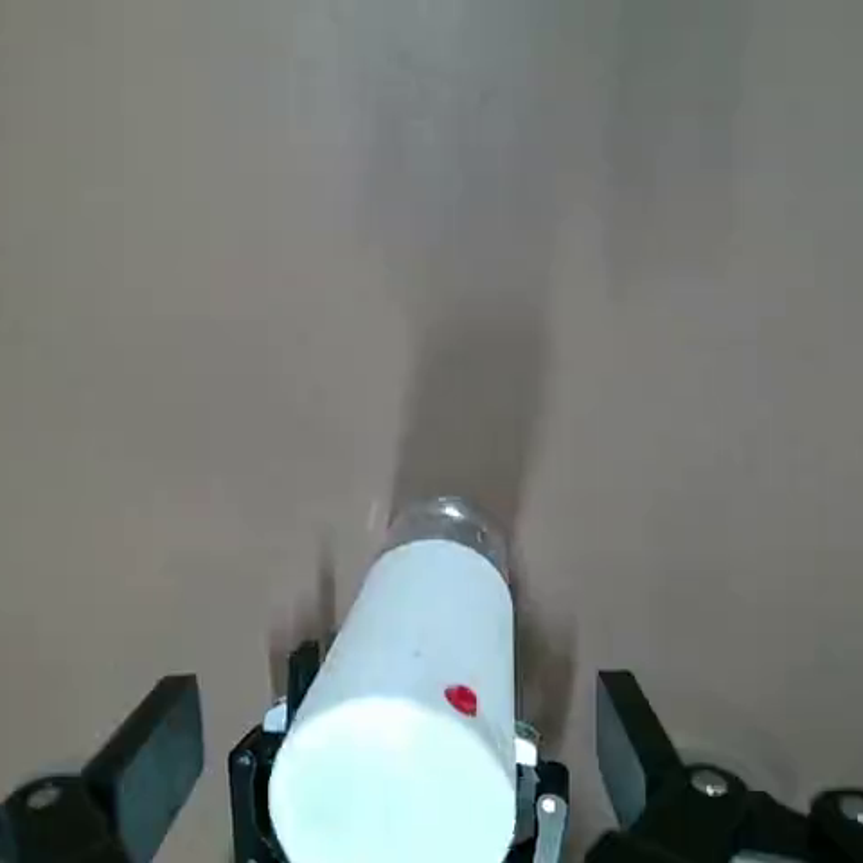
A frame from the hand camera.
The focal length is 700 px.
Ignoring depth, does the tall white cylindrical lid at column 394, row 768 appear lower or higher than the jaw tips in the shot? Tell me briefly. The tall white cylindrical lid at column 394, row 768 is lower in the shot.
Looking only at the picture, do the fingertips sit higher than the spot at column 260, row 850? Yes.
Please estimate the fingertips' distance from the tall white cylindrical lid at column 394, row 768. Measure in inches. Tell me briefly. The tall white cylindrical lid at column 394, row 768 lies roughly 0.9 inches from the fingertips.
